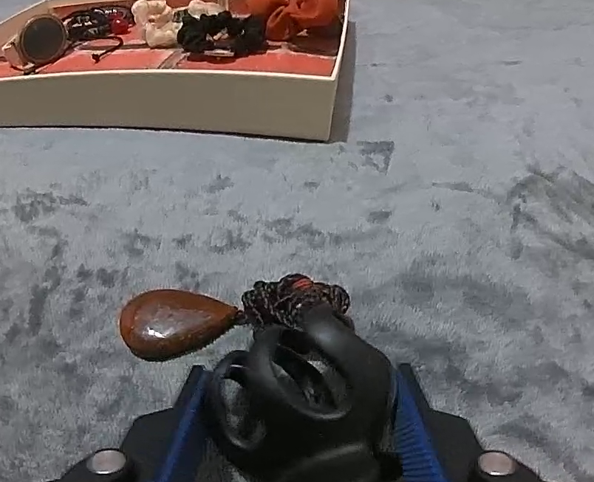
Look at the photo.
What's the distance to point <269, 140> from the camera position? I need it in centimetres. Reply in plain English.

Somewhere near 22.7cm.

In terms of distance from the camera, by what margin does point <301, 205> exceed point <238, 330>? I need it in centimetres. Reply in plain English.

Depth difference is 4.4cm.

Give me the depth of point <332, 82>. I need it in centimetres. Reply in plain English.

Looks like 20.5cm.

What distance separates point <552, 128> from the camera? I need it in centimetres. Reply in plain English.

It's 24.4cm away.

